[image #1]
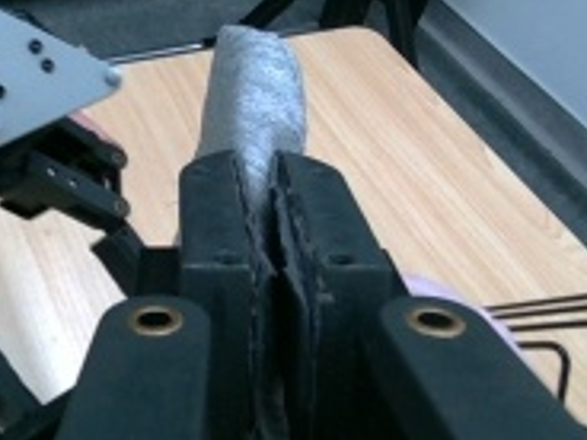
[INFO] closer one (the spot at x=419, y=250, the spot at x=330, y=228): The spot at x=330, y=228
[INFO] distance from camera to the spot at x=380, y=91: 67.3 cm
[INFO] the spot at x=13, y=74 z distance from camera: 20.0 cm
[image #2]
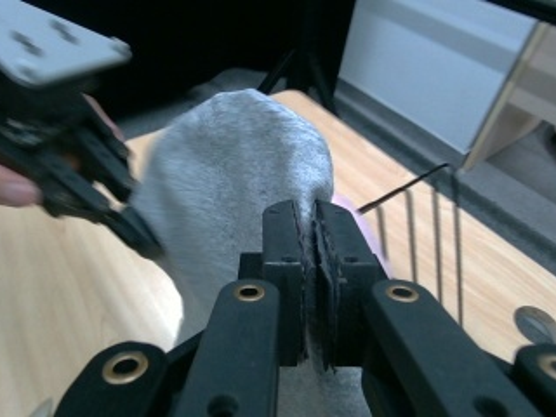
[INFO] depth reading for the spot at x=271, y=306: 6.7 cm
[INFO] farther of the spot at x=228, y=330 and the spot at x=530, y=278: The spot at x=530, y=278
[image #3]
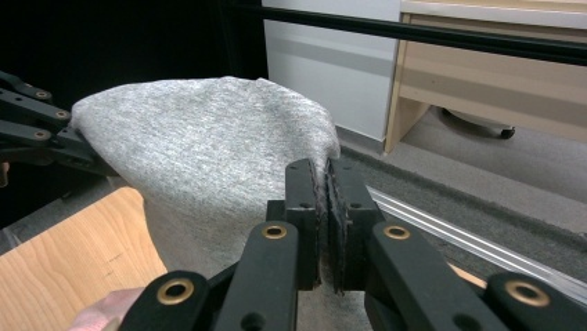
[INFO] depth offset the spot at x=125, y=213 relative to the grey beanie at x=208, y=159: 38.0 cm
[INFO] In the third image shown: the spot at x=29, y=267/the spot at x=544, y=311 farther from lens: The spot at x=29, y=267
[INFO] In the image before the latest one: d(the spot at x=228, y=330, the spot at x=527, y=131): 203.2 cm
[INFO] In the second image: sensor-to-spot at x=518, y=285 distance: 45.1 cm
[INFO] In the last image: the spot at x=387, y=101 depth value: 135.8 cm
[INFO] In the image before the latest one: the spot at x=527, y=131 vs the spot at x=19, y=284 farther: The spot at x=527, y=131
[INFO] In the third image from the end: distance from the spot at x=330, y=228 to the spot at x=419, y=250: 47.1 cm
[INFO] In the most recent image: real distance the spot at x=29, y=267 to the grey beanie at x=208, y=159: 48.9 cm
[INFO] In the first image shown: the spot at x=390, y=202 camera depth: 57.8 cm
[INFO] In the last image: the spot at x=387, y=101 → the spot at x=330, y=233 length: 137.0 cm
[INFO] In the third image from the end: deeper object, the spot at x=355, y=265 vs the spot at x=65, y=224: The spot at x=65, y=224
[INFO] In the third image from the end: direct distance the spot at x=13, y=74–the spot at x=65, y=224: 29.7 cm
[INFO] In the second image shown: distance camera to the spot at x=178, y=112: 167.1 cm
